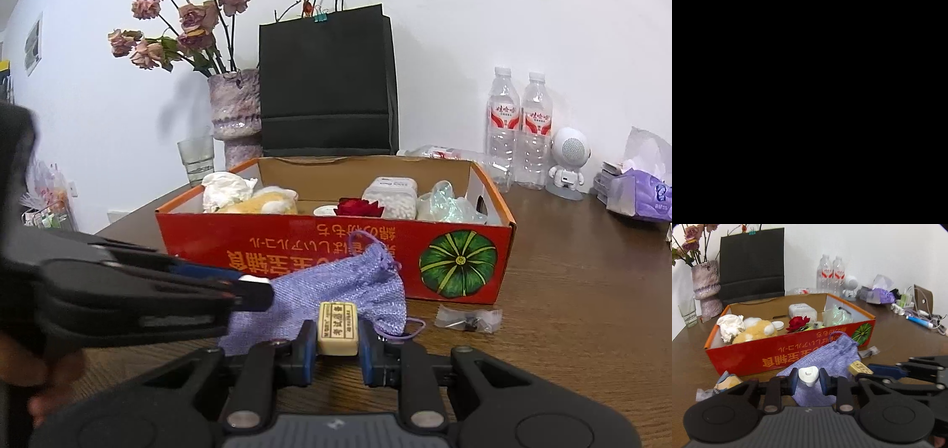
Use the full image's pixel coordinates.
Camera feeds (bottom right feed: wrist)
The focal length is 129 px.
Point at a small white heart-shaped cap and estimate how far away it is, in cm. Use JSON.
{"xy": [808, 376], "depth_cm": 13.6}
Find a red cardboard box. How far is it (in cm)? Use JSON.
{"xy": [779, 354], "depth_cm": 20.3}
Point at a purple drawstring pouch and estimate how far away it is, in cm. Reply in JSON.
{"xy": [824, 357], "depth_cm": 20.9}
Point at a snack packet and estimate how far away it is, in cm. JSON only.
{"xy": [725, 382], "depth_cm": 16.3}
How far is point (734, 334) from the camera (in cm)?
21.8
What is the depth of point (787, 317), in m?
0.406
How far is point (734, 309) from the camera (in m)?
0.333
